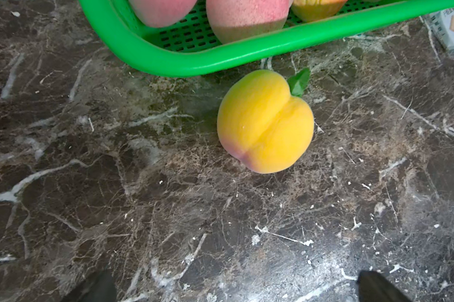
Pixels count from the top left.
Operator: What width must the gripper clear to close on the yellow peach at [265, 122]?
Robot: 0.077 m.
Operator: Estimate depth: the yellow peach at [265, 122].
Robot: 0.193 m.
